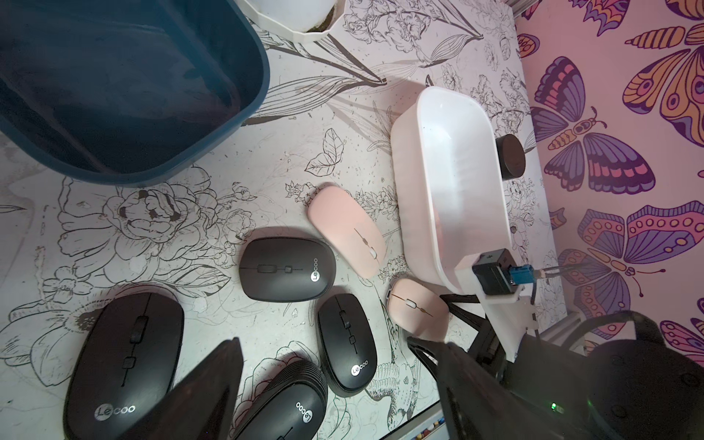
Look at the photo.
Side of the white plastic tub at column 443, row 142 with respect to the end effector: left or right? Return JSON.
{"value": "right"}
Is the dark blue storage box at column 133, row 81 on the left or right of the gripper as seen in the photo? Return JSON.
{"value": "left"}
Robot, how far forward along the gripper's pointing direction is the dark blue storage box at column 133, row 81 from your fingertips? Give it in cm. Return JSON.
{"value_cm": 17.6}
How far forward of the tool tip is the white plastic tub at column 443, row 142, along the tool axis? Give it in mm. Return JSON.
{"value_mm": 341}
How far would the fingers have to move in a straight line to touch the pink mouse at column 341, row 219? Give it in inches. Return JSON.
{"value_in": 7.2}
